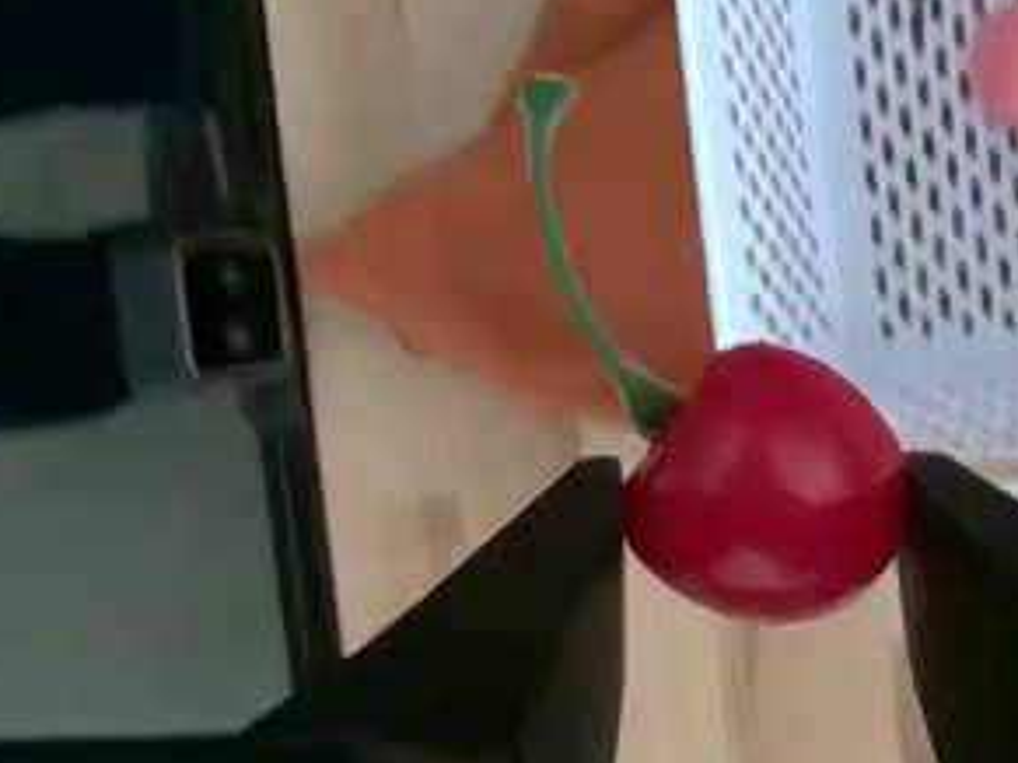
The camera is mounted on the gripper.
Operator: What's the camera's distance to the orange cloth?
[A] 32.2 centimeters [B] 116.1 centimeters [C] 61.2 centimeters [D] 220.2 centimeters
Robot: [A] 32.2 centimeters
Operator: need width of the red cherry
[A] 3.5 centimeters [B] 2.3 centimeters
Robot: [B] 2.3 centimeters
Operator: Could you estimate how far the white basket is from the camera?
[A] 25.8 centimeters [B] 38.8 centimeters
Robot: [A] 25.8 centimeters
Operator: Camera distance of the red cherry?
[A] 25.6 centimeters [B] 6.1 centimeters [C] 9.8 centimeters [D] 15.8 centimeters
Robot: [C] 9.8 centimeters
